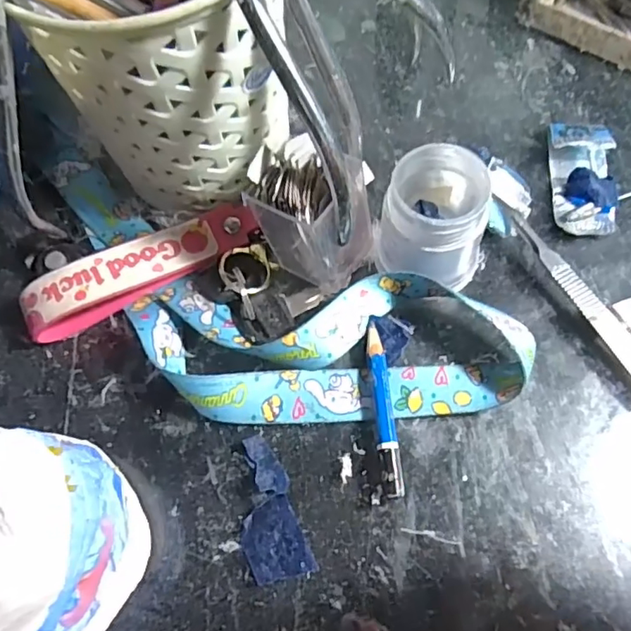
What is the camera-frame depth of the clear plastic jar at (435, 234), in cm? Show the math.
Edges: (452, 144), (422, 275)
Real size parallel to the image plane ≈ 5.5 cm
Size in pixels = √((452 - 422)² + (275 - 144)²) = 134 px
Focal length ≈ 560 px
Depth = focal length × real size / size in pixels = 560 × 5.5 / 134 = 23.0 cm
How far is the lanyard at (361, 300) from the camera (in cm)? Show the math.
Edges: (60, 191), (535, 352)
Real size parallel to the image plane ≈ 20.7 cm
Size in pixels = √((535 - 60)² + (352 - 191)²) = 502 px
Depth = focal length × real size / size in pixels = 560 × 20.7 / 502 = 23.1 cm
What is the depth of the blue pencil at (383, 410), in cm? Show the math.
Edges: (370, 320), (395, 498)
Real size parallel to the image plane ≈ 6.9 cm
Size in pixels = √((395 - 370)² + (498 - 320)²) = 180 px
Depth = focal length × real size / size in pixels = 560 × 6.9 / 180 = 21.5 cm
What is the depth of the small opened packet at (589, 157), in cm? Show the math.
Edges: (581, 125), (584, 236)
Real size parallel to the image plane ≈ 5.1 cm
Size in pixels = √((584 - 581)² + (236 - 125)²) = 111 px
Depth = focal length × real size / size in pixels = 560 × 5.1 / 111 = 25.7 cm
